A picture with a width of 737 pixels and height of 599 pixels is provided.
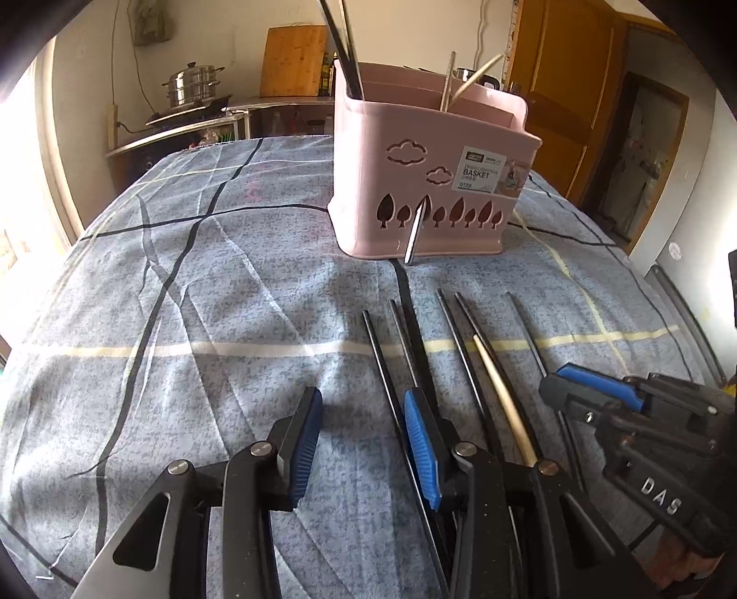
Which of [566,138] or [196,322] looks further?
[566,138]

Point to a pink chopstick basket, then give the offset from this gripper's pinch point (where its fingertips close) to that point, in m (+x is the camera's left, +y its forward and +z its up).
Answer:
[428, 184], offset (-0.042, 0.037, 0.126)

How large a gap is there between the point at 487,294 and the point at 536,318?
0.04 m

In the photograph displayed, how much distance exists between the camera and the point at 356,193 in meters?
0.17

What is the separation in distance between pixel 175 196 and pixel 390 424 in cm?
33.3

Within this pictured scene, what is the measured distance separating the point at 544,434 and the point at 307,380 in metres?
0.13

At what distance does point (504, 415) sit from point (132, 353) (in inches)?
8.28

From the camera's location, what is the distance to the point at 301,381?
0.424 ft

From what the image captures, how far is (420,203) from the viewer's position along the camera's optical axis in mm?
180

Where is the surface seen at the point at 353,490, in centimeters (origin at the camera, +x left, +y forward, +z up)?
(0.5, 10.0, -6.8)

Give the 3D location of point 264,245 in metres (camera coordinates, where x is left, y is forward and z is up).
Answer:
(0.075, 0.195, 0.057)

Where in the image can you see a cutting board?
(295, 64)

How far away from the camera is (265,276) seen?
17.2 centimetres

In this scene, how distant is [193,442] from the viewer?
4.02 inches

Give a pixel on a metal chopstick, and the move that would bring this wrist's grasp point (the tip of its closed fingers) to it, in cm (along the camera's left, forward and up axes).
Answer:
(414,230), offset (-3.5, 5.8, 9.9)

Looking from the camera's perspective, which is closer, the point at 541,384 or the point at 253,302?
the point at 541,384

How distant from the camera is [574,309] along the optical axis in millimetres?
184

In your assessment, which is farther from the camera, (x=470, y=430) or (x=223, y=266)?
(x=223, y=266)

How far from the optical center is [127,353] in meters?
0.12

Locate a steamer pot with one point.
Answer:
[196,90]

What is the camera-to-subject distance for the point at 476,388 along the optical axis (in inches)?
5.23

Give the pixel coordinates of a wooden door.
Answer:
[566,87]
